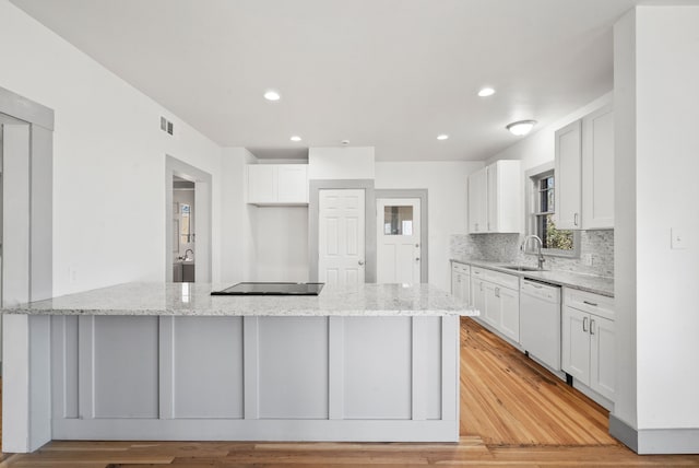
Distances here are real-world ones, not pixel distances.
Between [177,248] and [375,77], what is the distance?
16.3 ft

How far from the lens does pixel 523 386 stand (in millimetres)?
2924

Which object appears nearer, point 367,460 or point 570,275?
point 367,460

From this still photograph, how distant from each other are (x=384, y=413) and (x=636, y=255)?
1731 millimetres

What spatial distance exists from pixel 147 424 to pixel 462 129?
13.1 ft

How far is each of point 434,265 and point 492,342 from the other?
182cm

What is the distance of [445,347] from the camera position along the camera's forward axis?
2.10 m

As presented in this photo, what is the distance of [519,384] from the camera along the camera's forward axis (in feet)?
9.73

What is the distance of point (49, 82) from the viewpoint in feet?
6.88

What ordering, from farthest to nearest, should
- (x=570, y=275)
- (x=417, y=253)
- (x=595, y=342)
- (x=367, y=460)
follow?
(x=417, y=253)
(x=570, y=275)
(x=595, y=342)
(x=367, y=460)

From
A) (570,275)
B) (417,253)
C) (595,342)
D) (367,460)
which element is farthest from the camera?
(417,253)

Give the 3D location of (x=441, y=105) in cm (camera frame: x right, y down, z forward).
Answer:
(88, -122, 329)

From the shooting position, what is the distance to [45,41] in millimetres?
2059

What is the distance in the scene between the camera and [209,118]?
3637 mm

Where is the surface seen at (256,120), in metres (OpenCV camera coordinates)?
(-1.00, -1.21, 3.70)

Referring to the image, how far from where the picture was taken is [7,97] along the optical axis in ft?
5.96

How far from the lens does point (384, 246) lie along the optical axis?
5.77 m

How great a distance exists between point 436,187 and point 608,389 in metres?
3.85

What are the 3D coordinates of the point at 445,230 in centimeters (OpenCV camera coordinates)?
(160, -6, 576)

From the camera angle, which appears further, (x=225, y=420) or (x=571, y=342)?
(x=571, y=342)

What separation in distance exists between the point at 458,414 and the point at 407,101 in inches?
101

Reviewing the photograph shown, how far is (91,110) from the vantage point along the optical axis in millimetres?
2414

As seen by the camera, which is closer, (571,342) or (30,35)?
(30,35)
